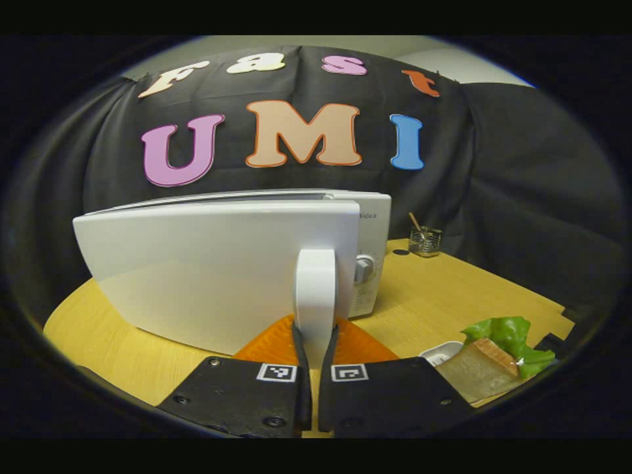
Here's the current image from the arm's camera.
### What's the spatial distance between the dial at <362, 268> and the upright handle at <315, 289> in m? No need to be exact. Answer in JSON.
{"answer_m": 0.15}

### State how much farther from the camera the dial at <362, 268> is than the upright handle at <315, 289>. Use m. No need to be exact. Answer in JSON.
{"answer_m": 0.14}

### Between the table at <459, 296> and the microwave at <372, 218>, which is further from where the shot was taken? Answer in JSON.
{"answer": "table"}

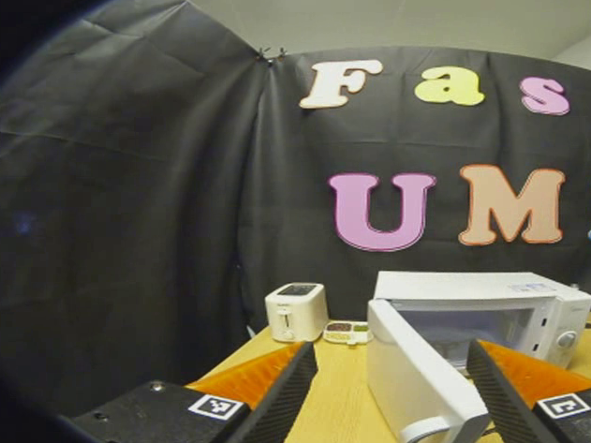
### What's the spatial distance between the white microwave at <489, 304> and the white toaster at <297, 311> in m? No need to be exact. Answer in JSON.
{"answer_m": 0.44}

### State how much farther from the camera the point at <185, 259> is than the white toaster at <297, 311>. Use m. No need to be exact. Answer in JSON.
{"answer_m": 0.11}

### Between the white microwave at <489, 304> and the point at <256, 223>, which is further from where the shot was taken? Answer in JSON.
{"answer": "point at <256, 223>"}

